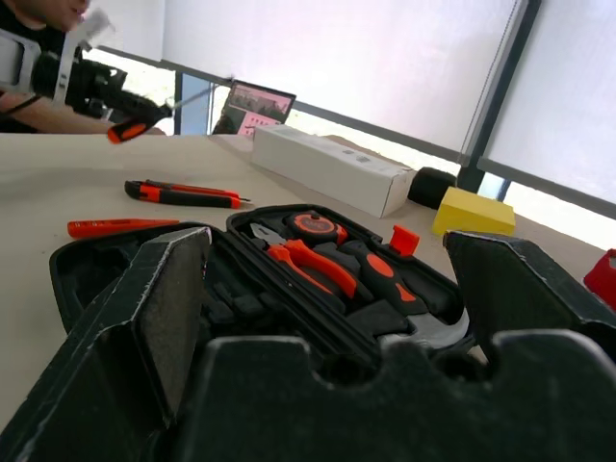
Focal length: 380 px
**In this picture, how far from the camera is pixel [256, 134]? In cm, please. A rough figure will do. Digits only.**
65

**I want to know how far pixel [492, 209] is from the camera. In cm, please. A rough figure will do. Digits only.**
53

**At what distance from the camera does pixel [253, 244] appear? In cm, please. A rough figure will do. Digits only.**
35

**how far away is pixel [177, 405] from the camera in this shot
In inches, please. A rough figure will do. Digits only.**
3

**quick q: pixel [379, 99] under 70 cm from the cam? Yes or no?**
No

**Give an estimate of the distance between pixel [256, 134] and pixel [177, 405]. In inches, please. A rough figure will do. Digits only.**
24

